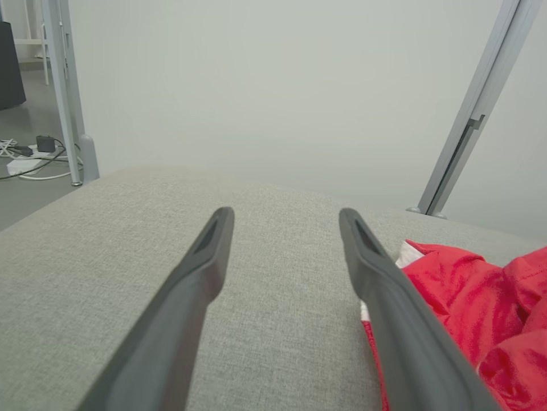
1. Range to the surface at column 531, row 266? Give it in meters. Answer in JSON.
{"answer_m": 0.239}
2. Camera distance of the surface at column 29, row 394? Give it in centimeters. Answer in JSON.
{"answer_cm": 17.2}
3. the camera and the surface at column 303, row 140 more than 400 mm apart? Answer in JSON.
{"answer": true}
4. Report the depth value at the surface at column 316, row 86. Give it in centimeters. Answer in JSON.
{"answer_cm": 63.6}
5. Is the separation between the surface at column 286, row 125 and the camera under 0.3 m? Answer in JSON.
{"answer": false}
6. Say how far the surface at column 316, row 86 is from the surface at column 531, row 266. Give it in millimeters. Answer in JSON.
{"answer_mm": 539}
